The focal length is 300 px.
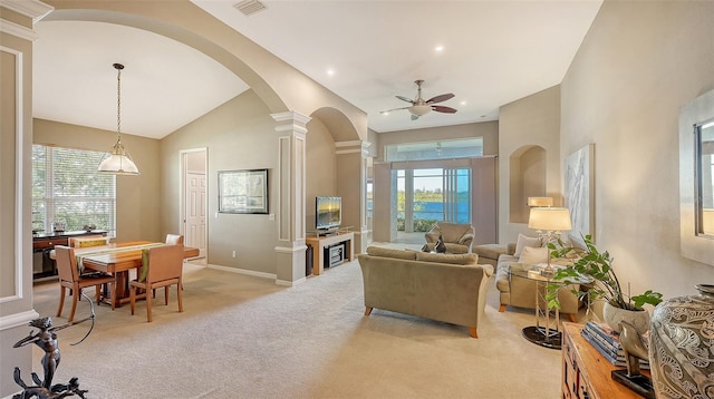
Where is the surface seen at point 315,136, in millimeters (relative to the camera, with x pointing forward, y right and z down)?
(6320, -878, -1323)

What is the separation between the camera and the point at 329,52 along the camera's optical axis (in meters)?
4.28

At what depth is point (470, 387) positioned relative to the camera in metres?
2.25

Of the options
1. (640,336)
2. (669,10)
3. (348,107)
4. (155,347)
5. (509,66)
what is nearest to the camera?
(640,336)

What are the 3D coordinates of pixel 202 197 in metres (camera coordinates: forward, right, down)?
(7.06, -3.62, -0.04)

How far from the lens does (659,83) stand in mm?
2090

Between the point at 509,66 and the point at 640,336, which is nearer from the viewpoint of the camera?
the point at 640,336

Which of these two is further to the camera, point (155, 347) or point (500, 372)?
point (155, 347)

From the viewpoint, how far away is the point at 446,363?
101 inches

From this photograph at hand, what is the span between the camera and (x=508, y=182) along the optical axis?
22.1 feet

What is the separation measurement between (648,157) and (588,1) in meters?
2.04

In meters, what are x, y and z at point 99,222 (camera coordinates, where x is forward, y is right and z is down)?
(5.89, -5.03, 0.45)

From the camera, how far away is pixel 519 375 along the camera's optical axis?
7.85 ft

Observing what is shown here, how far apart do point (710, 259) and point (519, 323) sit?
2.12m

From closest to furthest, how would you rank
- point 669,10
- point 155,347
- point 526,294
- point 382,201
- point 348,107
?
point 669,10 < point 155,347 < point 526,294 < point 348,107 < point 382,201

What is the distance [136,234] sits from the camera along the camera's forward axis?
20.9ft

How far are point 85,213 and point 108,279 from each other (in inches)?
117

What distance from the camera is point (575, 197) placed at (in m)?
4.25

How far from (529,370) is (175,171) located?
7.07 meters

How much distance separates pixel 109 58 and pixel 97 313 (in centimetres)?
341

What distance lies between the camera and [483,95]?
6047mm

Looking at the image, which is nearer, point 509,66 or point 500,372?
point 500,372

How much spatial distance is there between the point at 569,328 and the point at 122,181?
7.53 metres
